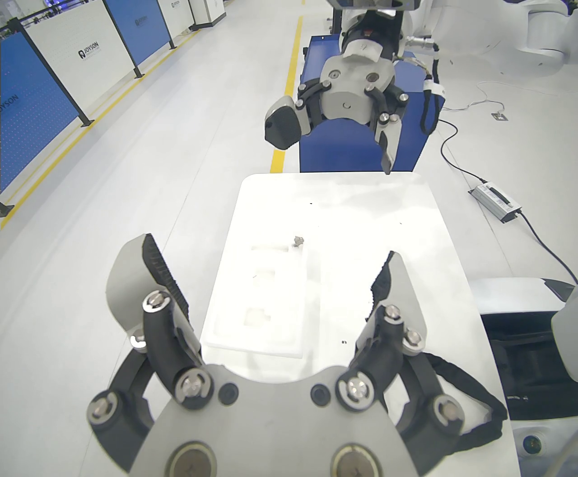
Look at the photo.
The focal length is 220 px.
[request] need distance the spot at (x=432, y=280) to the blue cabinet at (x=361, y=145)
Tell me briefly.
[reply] 0.45 metres
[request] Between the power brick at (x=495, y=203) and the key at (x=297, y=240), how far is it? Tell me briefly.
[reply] Looks like 1.47 metres.
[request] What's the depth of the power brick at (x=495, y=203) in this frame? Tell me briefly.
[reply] I'd say 1.23 metres.
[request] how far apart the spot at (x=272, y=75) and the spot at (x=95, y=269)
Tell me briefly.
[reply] Straight line: 2.90 metres.
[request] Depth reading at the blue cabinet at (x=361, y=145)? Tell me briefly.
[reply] It's roughly 0.68 metres from the lens.
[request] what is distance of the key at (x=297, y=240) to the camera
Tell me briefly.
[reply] Roughly 0.54 metres from the viewpoint.
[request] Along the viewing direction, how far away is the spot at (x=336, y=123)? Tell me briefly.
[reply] It's roughly 0.64 metres from the lens.
